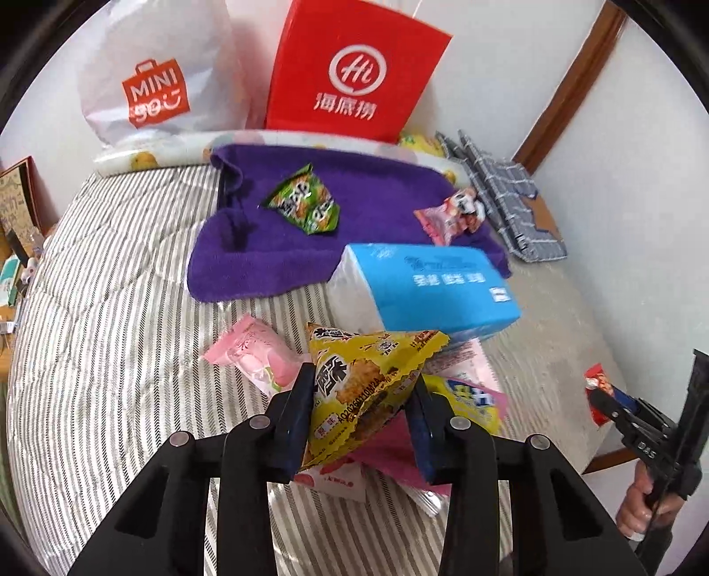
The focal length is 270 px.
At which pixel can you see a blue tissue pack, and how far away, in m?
(421, 288), 0.190 m

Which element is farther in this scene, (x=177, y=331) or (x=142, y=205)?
(x=142, y=205)

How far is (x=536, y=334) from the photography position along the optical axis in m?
0.308

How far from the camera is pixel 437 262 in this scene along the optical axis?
0.703 ft

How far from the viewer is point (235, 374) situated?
6.74 inches

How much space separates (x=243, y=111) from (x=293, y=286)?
0.305m

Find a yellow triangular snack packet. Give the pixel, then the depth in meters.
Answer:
(368, 381), 0.084 meters

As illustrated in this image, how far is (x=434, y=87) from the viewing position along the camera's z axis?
0.428m

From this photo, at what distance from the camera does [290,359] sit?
0.557 ft

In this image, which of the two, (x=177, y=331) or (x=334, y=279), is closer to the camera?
(x=177, y=331)

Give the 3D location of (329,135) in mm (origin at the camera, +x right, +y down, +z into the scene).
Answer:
(-44, -241, 343)

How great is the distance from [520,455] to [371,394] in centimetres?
5.2

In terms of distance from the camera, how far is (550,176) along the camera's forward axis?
570 mm

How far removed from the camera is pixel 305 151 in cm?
32.2

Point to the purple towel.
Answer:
(274,248)

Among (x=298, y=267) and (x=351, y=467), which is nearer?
(x=351, y=467)

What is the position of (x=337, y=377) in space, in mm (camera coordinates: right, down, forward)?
(-8, 26, 92)

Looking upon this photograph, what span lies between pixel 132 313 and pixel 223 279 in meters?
0.087

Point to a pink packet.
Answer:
[257, 359]

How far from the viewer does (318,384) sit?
9.8 centimetres

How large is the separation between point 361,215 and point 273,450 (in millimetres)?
288

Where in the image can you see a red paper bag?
(354, 71)

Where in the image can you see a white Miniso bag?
[150, 75]
